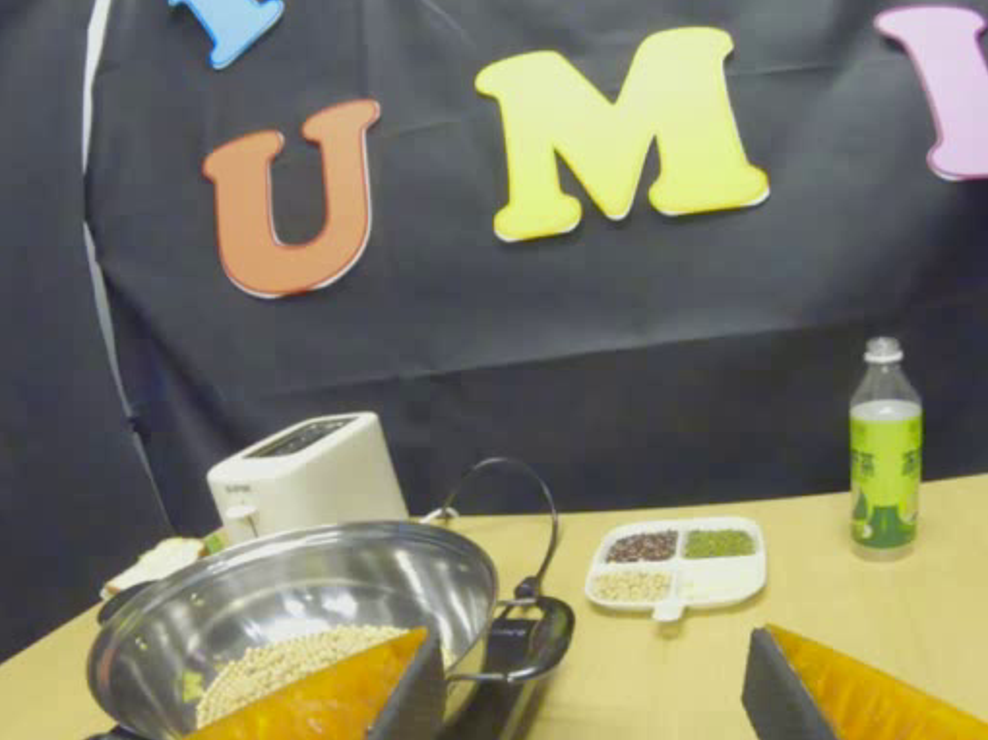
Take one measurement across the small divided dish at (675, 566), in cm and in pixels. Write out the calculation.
Real span ≈ 16.1 cm
Edges: (586, 579), (764, 563)
Apparent span = √((764 − 586)² + (579 − 563)²) = 179 px
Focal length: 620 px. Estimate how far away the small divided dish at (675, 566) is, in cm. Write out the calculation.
Depth = focal length × real span ÷ apparent span = 620 × 16.1 ÷ 179 = 55.8 cm
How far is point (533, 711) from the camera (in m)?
0.381
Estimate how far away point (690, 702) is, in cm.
36.7
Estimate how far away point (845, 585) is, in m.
0.468
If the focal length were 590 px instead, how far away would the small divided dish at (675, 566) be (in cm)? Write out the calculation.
Depth = focal length × real span ÷ apparent span = 590 × 16.1 ÷ 179 = 53.1 cm
